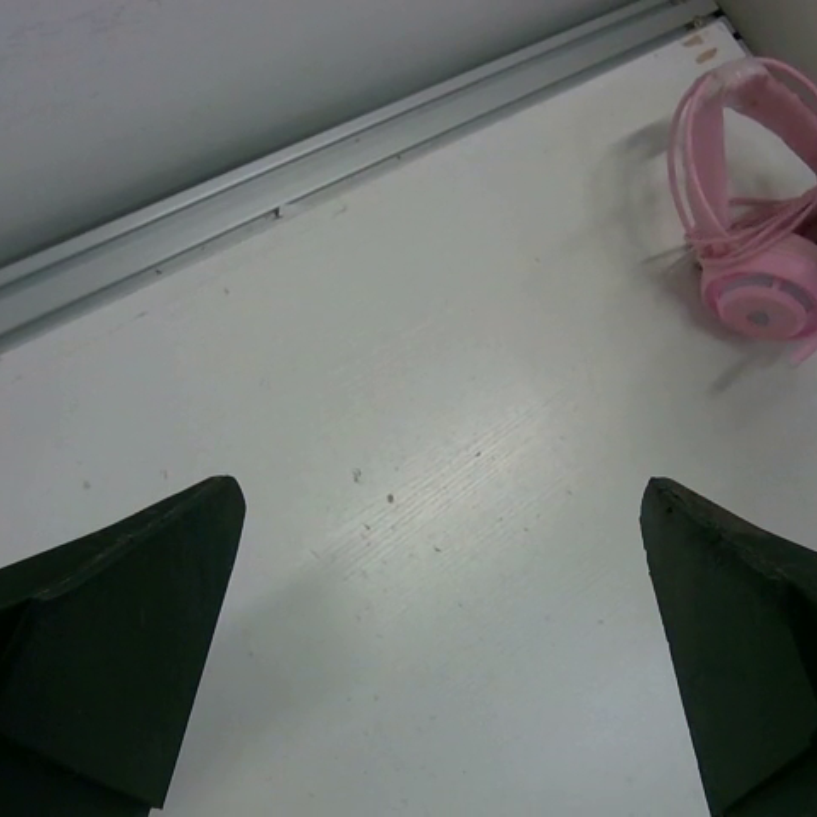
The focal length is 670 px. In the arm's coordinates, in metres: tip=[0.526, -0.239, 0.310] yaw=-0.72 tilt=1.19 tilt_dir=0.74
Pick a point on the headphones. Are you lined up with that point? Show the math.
Headphones: at (771, 285)
Going straight down, the gripper lands at: (329, 569)
Error right in the image ≈ 0.297 m
Error up in the image ≈ 0.199 m
Image right, in the arm's axes = (cos(yaw), sin(yaw)) = (cos(-0.72), sin(-0.72)) = (0.752, -0.659)
Image up, in the arm's axes = (-sin(yaw), cos(yaw)) = (0.659, 0.752)
Move = error right · image right + error up · image up = 0.297 · (0.752, -0.659) + 0.199 · (0.659, 0.752) = (0.354, -0.046) m
Target = tip + move = (0.526, -0.239) + (0.354, -0.046) = (0.880, -0.285) m
Length of the move = √(0.354² + (-0.046)²) = 0.357 m
Lined up (within 0.02 m)? 0.357 ≥ 0.02, so no
